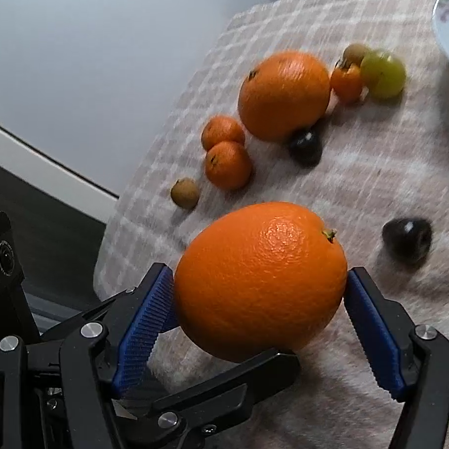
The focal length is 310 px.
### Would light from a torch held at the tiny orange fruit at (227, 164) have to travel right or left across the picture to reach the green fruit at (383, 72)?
right

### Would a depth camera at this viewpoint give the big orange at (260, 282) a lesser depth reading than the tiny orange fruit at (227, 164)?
yes

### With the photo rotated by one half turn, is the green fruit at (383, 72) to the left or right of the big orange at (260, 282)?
left

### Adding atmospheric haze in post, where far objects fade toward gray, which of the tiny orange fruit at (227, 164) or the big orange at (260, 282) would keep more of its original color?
the big orange

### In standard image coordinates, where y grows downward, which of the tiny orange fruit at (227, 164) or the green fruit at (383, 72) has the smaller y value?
the green fruit

